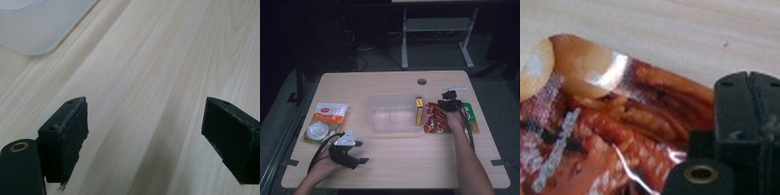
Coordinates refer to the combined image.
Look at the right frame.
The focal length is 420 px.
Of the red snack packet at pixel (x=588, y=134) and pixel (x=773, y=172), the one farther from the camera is the red snack packet at pixel (x=588, y=134).
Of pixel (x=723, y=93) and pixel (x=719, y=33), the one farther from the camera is pixel (x=719, y=33).
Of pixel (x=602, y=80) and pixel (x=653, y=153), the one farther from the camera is pixel (x=602, y=80).
